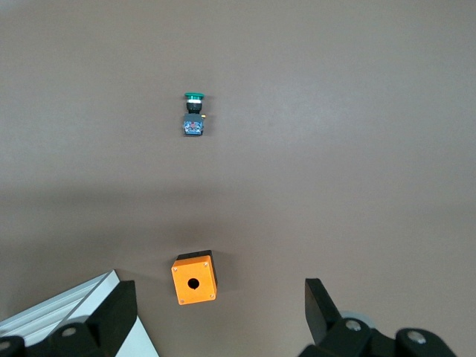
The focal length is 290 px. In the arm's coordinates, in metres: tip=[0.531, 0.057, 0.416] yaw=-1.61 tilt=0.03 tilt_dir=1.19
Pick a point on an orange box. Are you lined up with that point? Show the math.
Orange box: at (194, 275)
Going straight down, the gripper lands at: (238, 187)
Offset right in the image ~ -0.085 m
Offset up in the image ~ -0.162 m
Image right, in the arm's axes = (cos(yaw), sin(yaw)) = (cos(-1.61), sin(-1.61)) = (-0.039, -0.999)
Image up, in the arm's axes = (-sin(yaw), cos(yaw)) = (0.999, -0.039)
Move = offset right * image right + offset up * image up = -0.085 * (-0.039, -0.999) + (-0.162) * (0.999, -0.039) = (-0.159, 0.091) m
Target = tip + move = (0.531, 0.057) + (-0.159, 0.091) = (0.372, 0.148) m
Distance to move = sqrt((-0.159)**2 + 0.091**2) = 0.183 m
Lined up (within 0.02 m)? 0.183 >= 0.02, so no
